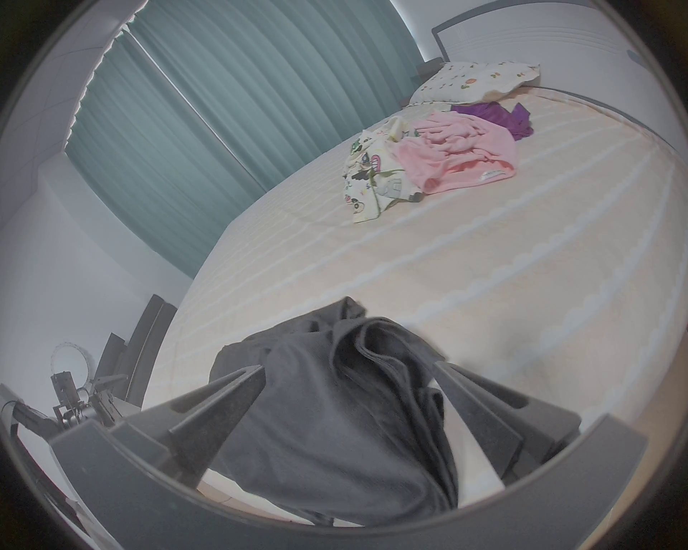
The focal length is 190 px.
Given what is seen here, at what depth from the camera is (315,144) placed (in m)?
1.31

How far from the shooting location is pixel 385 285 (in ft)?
0.72

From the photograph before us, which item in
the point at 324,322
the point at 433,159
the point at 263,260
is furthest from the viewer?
the point at 263,260

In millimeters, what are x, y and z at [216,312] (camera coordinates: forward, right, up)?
(435, -341, -100)

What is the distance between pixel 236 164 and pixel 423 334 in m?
1.82

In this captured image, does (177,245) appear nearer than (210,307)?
No

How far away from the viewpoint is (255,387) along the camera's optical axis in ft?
0.26

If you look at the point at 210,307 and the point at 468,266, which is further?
the point at 210,307

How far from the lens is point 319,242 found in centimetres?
36.0

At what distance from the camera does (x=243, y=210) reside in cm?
161.3

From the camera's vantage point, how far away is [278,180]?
1.48 meters

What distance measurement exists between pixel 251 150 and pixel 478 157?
1.64 m

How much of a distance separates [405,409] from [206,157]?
197.6 cm

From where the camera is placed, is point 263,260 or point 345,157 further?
point 345,157

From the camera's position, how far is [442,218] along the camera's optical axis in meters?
0.23

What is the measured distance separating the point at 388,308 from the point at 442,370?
0.12 meters

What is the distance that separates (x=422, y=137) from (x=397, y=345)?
1.293 feet

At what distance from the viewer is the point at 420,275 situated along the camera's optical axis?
202 millimetres

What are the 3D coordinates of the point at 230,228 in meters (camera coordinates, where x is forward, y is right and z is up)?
(1.178, -0.804, 0.333)

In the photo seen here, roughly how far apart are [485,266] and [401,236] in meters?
0.12

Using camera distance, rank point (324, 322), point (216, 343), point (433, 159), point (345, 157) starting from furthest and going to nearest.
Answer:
point (345, 157) > point (216, 343) > point (433, 159) > point (324, 322)

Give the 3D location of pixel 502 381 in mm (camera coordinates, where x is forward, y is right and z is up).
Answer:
(102, 122, -81)

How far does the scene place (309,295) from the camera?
28.0 cm
